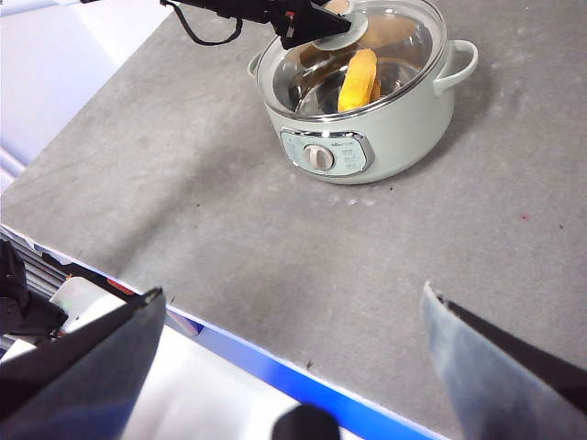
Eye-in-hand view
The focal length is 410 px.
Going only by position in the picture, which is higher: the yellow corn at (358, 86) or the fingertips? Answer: the yellow corn at (358, 86)
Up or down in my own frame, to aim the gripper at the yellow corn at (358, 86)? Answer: up
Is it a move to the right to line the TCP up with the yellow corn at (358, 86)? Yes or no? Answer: yes
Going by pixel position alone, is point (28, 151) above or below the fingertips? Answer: above
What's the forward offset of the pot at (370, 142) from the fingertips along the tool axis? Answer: 36.0 cm
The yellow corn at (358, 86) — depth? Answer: 50.0 cm
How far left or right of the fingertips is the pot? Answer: 8.1 cm to the right
